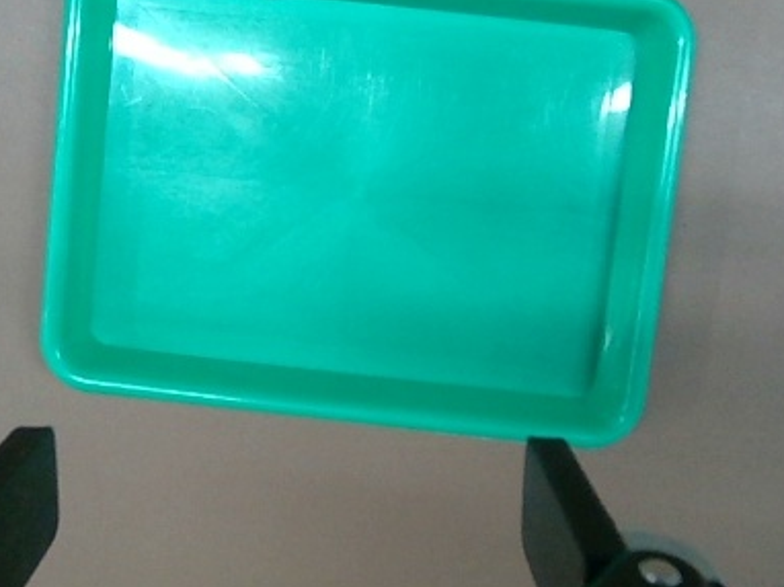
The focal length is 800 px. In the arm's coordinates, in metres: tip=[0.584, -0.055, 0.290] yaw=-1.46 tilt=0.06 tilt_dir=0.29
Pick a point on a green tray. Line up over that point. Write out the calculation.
Green tray: at (364, 191)
Where the gripper would land: (330, 272)
Offset right in the picture ≈ 0.020 m
Offset up in the picture ≈ 0.046 m
Picture right, in the arm's axes = (cos(yaw), sin(yaw)) = (cos(-1.46), sin(-1.46)) = (0.111, -0.994)
Picture up, in the arm's axes = (-sin(yaw), cos(yaw)) = (0.994, 0.111)
Move = offset right × picture right + offset up × picture up = 0.020 × (0.111, -0.994) + 0.046 × (0.994, 0.111) = (0.048, -0.015) m
Target = tip + move = (0.584, -0.055) + (0.048, -0.015) = (0.632, -0.070) m
Distance to move = √(0.048² + (-0.015)²) = 0.050 m
Lined up before moving (within 0.02 m)? 0.050 ≥ 0.02, so no
